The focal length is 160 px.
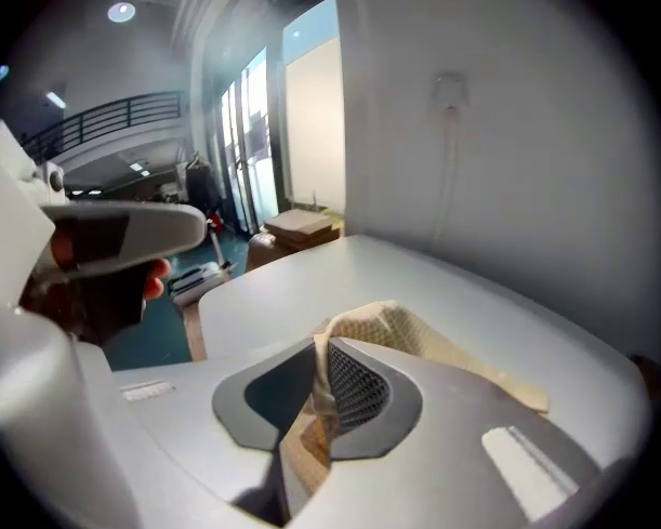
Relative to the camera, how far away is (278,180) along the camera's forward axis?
131.5cm

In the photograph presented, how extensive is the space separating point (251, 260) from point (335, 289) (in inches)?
22.30

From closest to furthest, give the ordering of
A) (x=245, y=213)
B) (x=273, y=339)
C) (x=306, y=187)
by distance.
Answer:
(x=273, y=339)
(x=306, y=187)
(x=245, y=213)

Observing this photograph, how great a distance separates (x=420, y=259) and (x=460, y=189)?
24.1cm

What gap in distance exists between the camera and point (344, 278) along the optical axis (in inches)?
15.36

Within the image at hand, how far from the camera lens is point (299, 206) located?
1354 millimetres

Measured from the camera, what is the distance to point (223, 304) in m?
0.305

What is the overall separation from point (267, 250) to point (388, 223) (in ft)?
1.683

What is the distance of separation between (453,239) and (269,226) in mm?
694

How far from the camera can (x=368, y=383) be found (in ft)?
0.235

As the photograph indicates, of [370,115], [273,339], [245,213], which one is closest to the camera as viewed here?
[273,339]

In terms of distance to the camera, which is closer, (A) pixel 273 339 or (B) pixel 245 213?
(A) pixel 273 339

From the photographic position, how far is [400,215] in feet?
1.765

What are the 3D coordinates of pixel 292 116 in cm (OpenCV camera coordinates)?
(-28.2, -113.0, 95.4)

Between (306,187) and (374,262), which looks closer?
(374,262)

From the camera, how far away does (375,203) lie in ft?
1.903

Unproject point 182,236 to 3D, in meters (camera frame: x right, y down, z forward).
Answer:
(-0.090, -0.016, 0.077)

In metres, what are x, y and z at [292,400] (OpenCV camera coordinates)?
(-0.022, 0.081, 0.079)

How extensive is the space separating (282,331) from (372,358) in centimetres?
21.4

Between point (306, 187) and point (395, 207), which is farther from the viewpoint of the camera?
point (306, 187)

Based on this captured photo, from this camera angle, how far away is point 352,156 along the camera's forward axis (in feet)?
1.757

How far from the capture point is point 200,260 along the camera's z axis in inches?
72.66

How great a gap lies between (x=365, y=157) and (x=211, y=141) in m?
3.394
